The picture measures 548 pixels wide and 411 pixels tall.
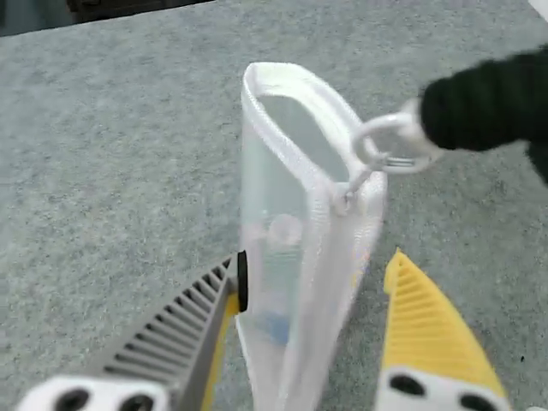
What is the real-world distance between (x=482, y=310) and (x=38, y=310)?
374 mm

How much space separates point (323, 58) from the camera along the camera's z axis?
1.519 feet

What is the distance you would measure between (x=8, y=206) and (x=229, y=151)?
0.19 m

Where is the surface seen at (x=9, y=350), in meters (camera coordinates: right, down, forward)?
(-0.188, 0.102, 0.274)

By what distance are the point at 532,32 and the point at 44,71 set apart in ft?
2.16

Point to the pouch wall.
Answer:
[276, 183]

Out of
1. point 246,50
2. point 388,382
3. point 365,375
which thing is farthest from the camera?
point 246,50

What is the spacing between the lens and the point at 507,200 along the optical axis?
0.42 metres

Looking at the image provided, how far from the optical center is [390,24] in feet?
1.69

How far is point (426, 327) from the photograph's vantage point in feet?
0.33

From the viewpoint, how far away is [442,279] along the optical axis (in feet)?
1.20

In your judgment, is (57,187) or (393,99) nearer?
(57,187)

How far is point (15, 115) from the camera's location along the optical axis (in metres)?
0.35

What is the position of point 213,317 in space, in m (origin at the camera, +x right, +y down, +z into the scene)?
(-0.016, 0.029, 0.100)

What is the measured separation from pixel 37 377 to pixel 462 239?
384 millimetres

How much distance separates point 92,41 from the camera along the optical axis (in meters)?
0.41

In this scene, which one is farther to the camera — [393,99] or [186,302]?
[393,99]

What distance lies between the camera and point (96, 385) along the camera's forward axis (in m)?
0.07
